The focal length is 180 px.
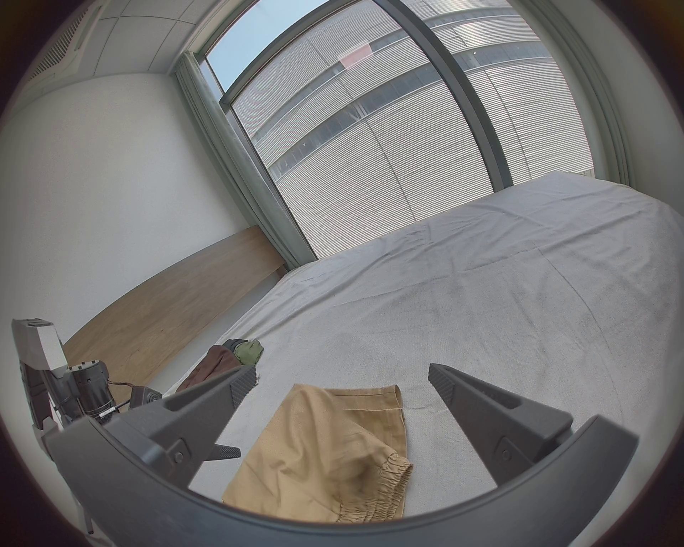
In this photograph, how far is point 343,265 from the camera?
0.927 m

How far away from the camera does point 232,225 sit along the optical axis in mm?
1269

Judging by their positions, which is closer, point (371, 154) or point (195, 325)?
point (195, 325)

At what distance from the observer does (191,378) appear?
0.464 meters

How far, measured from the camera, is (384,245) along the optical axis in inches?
34.69

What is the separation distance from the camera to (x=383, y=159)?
39.37 inches

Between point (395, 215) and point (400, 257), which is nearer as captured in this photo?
point (400, 257)

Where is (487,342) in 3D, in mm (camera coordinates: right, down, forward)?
(216, 101, 218)

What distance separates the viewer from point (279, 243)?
1.382m

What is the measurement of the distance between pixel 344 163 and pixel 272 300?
957 millimetres

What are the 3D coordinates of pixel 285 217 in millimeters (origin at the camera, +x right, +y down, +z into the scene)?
(-411, -408, 1292)

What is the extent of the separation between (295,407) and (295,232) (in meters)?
1.229

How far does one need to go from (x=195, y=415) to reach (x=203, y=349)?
3.604 ft

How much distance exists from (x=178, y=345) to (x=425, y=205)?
1582mm

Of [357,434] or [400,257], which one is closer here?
[357,434]

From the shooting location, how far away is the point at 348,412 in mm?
216

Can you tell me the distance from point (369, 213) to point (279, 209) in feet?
2.121

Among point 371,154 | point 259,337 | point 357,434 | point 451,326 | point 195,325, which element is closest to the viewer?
point 357,434

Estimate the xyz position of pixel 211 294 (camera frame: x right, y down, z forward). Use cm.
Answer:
(-75.9, 12.4, 94.3)

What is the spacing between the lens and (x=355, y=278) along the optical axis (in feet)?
2.265

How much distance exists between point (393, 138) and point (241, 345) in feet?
4.187

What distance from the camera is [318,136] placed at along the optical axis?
1.068 meters

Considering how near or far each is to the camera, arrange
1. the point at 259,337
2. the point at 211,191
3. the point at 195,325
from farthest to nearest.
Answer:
1. the point at 211,191
2. the point at 195,325
3. the point at 259,337
